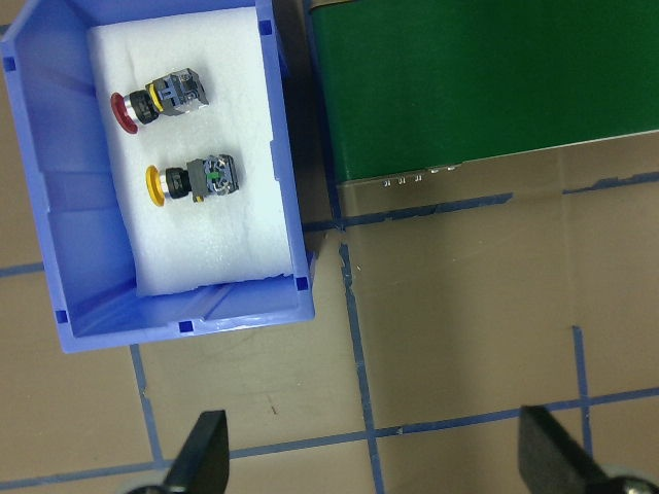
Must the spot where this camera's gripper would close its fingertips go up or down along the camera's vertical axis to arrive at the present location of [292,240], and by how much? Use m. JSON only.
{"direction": "up", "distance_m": 0.064}

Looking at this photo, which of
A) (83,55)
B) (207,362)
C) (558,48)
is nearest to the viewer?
(558,48)

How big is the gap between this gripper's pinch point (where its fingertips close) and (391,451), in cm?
41.3

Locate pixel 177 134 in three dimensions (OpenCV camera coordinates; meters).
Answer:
(-0.148, -0.110, 0.458)

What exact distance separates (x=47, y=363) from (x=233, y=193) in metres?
0.28

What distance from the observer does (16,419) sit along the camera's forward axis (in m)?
0.52

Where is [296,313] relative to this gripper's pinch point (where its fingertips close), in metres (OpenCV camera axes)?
(-0.040, -0.008, 0.208)

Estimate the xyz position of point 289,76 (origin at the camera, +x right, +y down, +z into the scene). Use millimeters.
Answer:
(-42, -173, 479)

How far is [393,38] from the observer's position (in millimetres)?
408

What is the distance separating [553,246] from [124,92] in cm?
46.0

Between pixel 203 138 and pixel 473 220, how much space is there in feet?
0.94

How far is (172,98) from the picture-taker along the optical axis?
0.42m

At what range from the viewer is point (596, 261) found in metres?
0.51

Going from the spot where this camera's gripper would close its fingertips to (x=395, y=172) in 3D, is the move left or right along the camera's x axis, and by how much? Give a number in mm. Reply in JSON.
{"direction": "right", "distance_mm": 44}

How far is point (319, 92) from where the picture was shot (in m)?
0.48

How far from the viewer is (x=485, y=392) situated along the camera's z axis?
52.6 cm

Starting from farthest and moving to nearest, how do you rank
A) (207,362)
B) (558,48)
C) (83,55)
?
(207,362) → (83,55) → (558,48)

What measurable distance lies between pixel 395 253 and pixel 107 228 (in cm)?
28.4

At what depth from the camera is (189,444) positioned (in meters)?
0.12

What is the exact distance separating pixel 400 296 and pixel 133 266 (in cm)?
27.7

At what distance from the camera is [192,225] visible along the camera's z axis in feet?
1.53

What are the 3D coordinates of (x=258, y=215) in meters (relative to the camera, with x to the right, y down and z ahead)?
(-0.072, -0.033, 0.467)

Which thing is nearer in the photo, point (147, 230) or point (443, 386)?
point (147, 230)

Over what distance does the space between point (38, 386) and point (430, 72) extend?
516 millimetres

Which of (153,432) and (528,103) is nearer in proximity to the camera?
(528,103)

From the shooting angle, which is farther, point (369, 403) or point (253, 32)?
point (369, 403)

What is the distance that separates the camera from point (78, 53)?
17.12 inches
